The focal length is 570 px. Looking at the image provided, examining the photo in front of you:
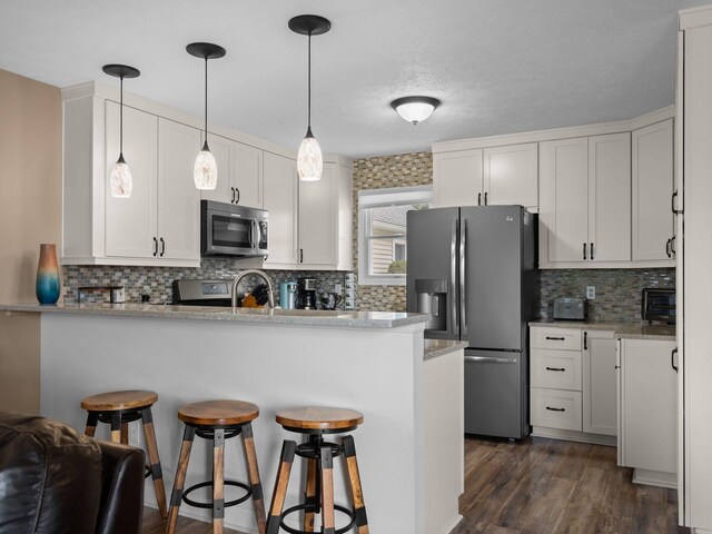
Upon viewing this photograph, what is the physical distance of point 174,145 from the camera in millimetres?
3953

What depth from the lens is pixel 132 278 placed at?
407 centimetres

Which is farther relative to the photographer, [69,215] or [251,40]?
[69,215]

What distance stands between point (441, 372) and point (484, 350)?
1789 millimetres

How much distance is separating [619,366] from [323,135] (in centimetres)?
274

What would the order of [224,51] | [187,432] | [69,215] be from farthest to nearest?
[69,215]
[224,51]
[187,432]

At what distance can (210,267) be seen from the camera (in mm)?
4754

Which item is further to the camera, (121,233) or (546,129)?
(546,129)

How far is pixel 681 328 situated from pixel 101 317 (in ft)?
9.35

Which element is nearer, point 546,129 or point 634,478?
point 634,478

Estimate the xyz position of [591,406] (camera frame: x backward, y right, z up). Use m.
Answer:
(-4.10, 1.69, -1.00)

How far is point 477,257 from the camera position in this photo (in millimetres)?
4262

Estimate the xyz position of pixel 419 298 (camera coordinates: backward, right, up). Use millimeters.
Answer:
(-4430, 497, -246)

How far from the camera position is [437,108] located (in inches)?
153

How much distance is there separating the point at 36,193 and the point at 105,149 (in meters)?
0.47

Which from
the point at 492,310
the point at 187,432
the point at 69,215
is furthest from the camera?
the point at 492,310

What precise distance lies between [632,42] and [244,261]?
3.33m

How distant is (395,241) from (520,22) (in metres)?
3.05

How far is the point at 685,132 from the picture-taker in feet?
8.27

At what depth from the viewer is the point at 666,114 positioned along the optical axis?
12.8ft

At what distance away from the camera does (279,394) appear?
2.54m

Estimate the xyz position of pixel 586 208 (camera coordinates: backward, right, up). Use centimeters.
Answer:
(-435, 176, 45)

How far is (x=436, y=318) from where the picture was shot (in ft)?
14.4
